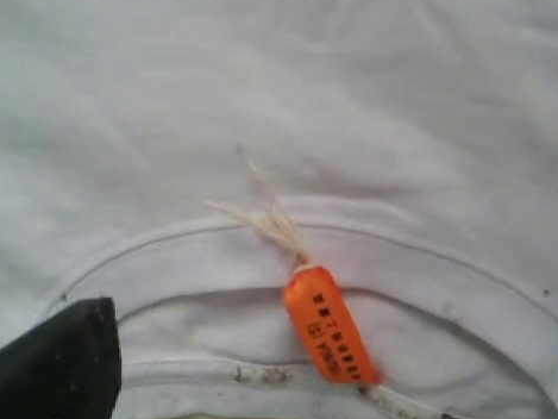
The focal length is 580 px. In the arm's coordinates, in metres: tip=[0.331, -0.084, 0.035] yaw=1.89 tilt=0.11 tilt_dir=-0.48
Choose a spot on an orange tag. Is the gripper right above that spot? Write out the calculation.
Orange tag: at (332, 325)
Spot straight below the gripper: (358, 230)
Gap right in the picture ≈ -0.006 m
Gap up in the picture ≈ -0.021 m
Picture right, in the arm's axes = (cos(yaw), sin(yaw)) = (cos(1.89), sin(1.89)) = (-0.314, 0.949)
Picture up, in the arm's axes = (-sin(yaw), cos(yaw)) = (-0.949, -0.314)
Move = gap right × picture right + gap up × picture up = -0.006 × (-0.314, 0.949) + (-0.021) × (-0.949, -0.314) = (0.022, 0.001) m
Target = tip + move = (0.331, -0.084) + (0.022, 0.001) = (0.353, -0.083) m
Distance to move = √(0.022² + 0.001²) = 0.022 m
Lined up (within 0.02 m)? 0.022 ≥ 0.02, so no
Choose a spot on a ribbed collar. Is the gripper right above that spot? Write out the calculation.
Ribbed collar: at (199, 262)
Spot straight below the gripper: (358, 230)
Gap right in the picture ≈ -0.046 m
Gap up in the picture ≈ -0.013 m
Picture right, in the arm's axes = (cos(yaw), sin(yaw)) = (cos(1.89), sin(1.89)) = (-0.314, 0.949)
Picture up, in the arm's axes = (-sin(yaw), cos(yaw)) = (-0.949, -0.314)
Move = gap right × picture right + gap up × picture up = -0.046 × (-0.314, 0.949) + (-0.013) × (-0.949, -0.314) = (0.027, -0.040) m
Target = tip + move = (0.331, -0.084) + (0.027, -0.040) = (0.358, -0.124) m
Distance to move = √(0.027² + (-0.040)²) = 0.048 m
Lined up (within 0.02 m)? 0.048 ≥ 0.02, so no
